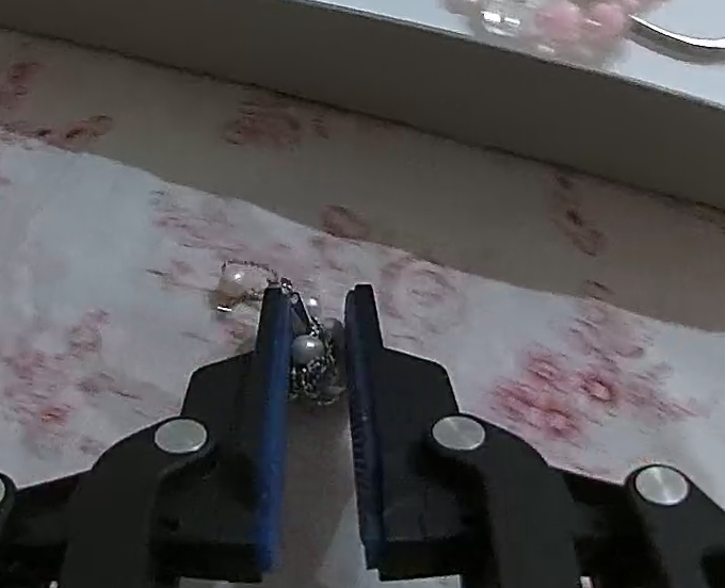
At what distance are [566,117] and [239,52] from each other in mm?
78

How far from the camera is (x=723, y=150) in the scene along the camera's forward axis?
12.8cm

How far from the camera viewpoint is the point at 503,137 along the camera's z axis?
0.485 feet

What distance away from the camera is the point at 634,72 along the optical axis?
168 millimetres

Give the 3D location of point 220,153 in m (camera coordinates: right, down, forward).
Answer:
(-0.034, -0.033, 0.152)

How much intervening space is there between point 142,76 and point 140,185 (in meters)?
0.04

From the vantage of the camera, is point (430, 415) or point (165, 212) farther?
point (165, 212)

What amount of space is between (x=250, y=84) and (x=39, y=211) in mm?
62

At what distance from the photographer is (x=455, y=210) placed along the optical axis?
5.80 inches

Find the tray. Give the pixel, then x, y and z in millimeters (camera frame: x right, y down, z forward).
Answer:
(428, 92), at (15, -44, 141)

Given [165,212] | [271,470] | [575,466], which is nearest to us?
[271,470]

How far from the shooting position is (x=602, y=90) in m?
0.12

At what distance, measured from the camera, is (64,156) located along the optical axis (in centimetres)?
15.1

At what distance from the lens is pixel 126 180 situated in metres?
0.15

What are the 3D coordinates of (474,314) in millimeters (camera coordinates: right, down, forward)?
(23, 5, 136)

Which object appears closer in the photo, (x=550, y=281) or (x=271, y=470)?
(x=271, y=470)

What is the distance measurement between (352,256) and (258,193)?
27mm

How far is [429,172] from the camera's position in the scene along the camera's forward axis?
0.15m
